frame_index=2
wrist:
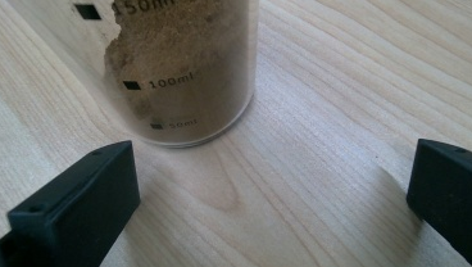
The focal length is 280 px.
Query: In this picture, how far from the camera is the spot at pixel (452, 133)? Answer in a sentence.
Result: It's roughly 10.8 cm from the lens.
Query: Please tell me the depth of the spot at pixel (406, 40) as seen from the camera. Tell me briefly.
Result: Depth: 12.9 cm.
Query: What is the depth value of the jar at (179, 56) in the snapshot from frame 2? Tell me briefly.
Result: Roughly 6.4 cm.
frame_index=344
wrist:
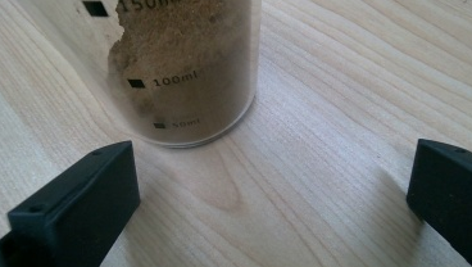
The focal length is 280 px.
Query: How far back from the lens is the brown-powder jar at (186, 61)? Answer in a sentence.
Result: The depth is 6.7 cm.
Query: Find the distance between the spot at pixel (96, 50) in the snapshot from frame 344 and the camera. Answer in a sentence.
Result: That's 6.2 cm.
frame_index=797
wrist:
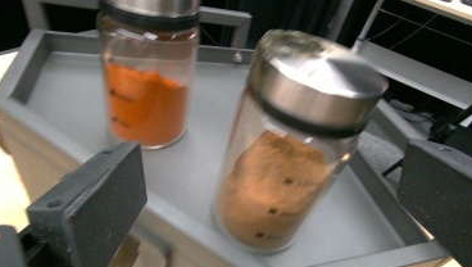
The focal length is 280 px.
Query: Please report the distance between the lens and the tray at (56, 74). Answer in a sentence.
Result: The camera is 25.1 cm from the tray at (56, 74).
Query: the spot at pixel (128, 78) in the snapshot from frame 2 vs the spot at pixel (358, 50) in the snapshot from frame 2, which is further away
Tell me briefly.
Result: The spot at pixel (358, 50) in the snapshot from frame 2.
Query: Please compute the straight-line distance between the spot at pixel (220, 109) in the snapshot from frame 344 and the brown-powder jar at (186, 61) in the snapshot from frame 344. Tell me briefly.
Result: 2.8 cm
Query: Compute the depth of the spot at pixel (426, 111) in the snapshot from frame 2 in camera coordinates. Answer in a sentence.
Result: It's 11.3 cm away.
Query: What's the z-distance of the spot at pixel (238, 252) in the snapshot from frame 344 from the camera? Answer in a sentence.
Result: The depth is 9.2 cm.
